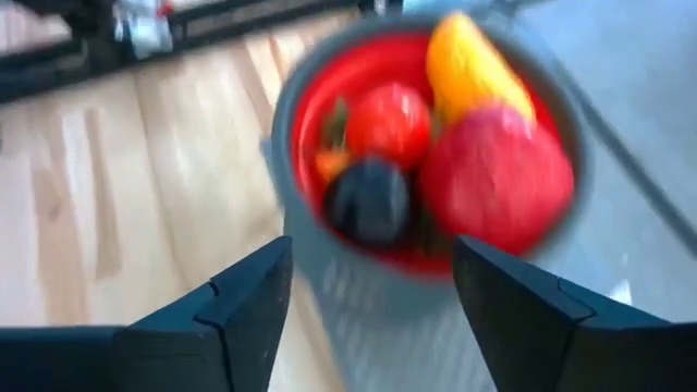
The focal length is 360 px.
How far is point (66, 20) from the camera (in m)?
0.426
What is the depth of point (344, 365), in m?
0.242
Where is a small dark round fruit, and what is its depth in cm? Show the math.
Position in the image: (366, 196)
Opposite edges: (341, 173), (403, 234)
Apparent size = √((403 - 341)² + (234 - 173)²) = 87 px
Actual size ≈ 5.0 cm
Depth = focal length × actual size / apparent size = 360 × 5.0 / 87 = 20.7 cm
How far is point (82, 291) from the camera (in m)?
0.383
